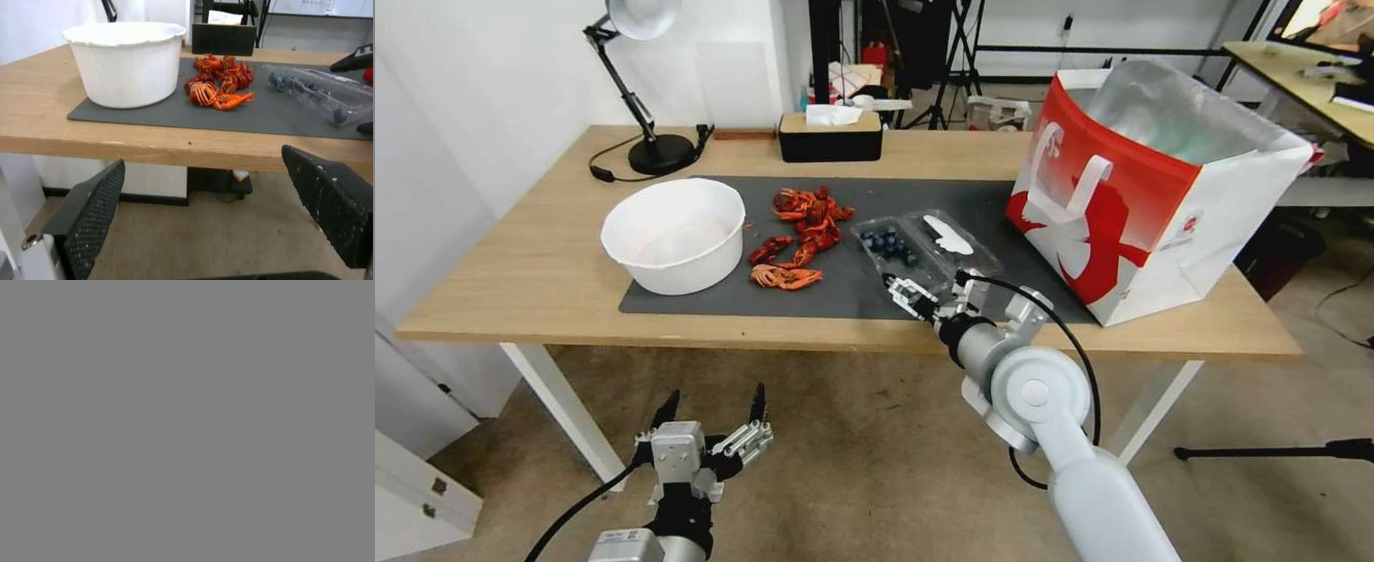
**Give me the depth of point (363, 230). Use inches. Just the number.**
2.7

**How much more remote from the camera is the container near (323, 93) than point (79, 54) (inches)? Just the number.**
2.2

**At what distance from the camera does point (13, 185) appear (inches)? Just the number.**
41.2

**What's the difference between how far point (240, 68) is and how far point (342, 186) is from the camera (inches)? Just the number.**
15.4

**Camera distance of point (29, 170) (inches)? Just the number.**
45.7

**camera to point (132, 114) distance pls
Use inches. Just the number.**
13.5

